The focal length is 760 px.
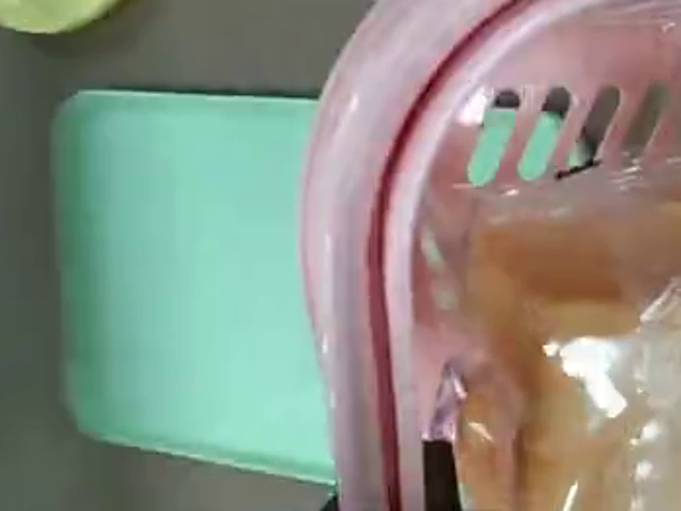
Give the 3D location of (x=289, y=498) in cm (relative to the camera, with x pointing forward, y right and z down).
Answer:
(56.6, -3.4, 17.4)

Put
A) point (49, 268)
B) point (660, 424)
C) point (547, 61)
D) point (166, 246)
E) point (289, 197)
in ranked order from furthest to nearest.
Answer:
point (49, 268) → point (166, 246) → point (289, 197) → point (660, 424) → point (547, 61)

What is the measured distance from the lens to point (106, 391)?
2.021 ft

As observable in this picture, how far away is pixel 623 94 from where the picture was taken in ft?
0.742

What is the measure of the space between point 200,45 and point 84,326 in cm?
23.5

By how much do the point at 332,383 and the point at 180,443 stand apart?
51.8 centimetres

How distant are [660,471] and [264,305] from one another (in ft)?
1.124

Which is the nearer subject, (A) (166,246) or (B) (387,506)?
(B) (387,506)

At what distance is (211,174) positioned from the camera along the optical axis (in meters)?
0.539

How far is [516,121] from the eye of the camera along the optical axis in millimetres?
233

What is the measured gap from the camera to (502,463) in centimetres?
22.5

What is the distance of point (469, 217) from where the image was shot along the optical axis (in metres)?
0.239

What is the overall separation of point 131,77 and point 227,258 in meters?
0.145

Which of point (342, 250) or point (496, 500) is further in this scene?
point (496, 500)

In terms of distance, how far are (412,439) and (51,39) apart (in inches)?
21.41

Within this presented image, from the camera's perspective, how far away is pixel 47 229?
24.01 inches

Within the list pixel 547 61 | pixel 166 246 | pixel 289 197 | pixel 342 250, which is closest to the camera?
pixel 342 250

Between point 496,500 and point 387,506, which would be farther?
point 496,500

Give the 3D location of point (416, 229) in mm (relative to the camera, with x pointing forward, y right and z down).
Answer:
(107, 11, -4)

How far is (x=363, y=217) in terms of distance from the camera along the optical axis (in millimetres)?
98

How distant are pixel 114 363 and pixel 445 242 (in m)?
0.431

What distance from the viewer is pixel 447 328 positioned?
0.236 meters

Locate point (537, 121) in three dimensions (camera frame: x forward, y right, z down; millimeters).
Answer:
(239, 64, -44)
